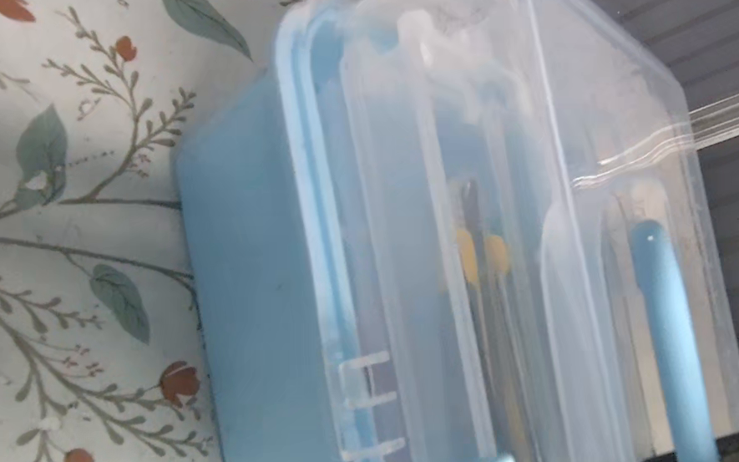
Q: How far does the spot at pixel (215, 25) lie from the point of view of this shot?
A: Around 228 mm.
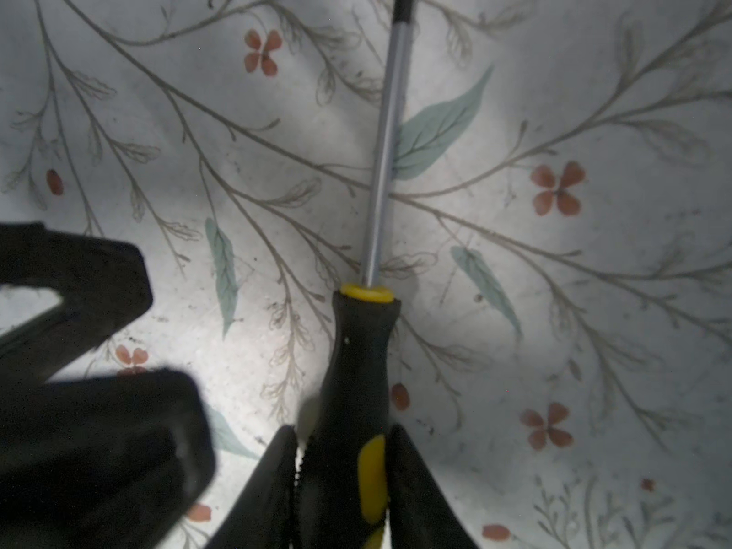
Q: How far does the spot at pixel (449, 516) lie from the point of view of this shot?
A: Around 64 mm.
